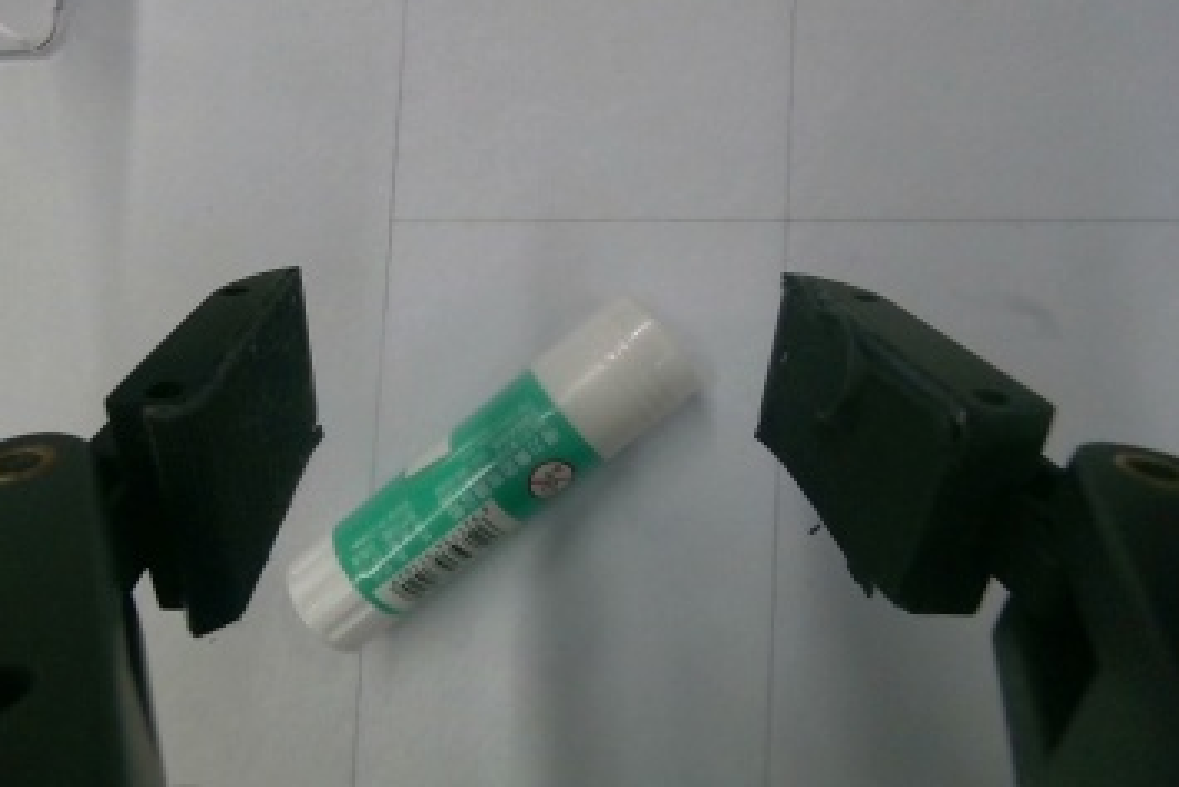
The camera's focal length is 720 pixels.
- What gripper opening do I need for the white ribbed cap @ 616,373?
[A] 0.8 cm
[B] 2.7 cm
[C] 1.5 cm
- [B]
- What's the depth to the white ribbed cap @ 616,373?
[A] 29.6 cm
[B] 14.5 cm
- [B]
